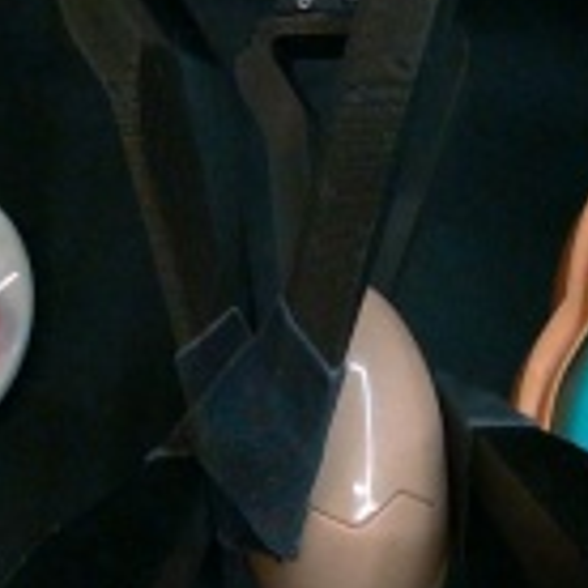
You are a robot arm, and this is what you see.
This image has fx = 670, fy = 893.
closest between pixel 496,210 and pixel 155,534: pixel 155,534
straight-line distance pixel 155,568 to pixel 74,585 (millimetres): 10
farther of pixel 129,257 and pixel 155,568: pixel 129,257
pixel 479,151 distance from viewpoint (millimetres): 393
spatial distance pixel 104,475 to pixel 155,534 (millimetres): 212
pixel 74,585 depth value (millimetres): 79
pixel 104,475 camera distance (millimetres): 288
